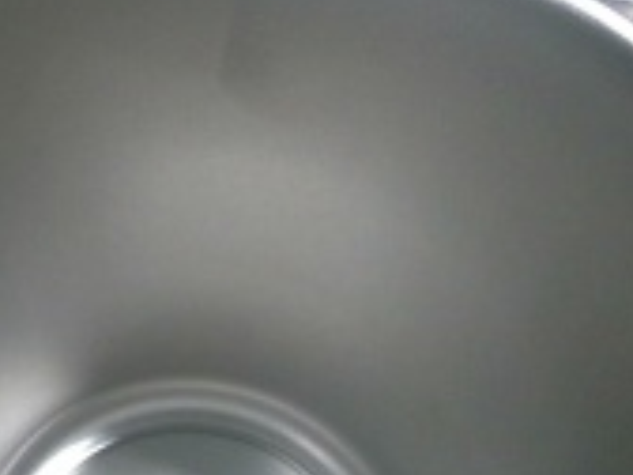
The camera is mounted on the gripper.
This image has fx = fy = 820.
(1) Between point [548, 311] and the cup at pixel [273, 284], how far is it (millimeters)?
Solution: Roughly 39 mm.
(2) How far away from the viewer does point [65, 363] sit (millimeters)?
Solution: Roughly 121 mm.
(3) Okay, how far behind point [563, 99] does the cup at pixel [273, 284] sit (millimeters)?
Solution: 29 mm.
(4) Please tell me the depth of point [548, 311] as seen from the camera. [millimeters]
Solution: About 101 mm.
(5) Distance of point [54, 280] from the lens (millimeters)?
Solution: It's roughly 114 mm from the lens.
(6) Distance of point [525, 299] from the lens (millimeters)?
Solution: It's 104 mm away.
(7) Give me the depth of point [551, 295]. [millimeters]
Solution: About 101 mm.
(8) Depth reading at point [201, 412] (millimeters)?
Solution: The depth is 133 mm.
